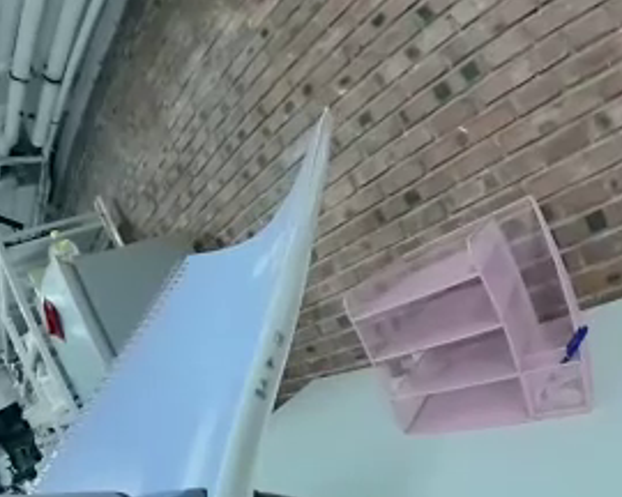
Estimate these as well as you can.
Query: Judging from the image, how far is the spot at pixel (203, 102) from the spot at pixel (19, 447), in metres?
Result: 5.87 m
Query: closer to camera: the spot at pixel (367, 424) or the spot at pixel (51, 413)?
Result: the spot at pixel (367, 424)
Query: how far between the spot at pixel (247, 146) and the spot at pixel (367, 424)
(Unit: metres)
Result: 0.92 m
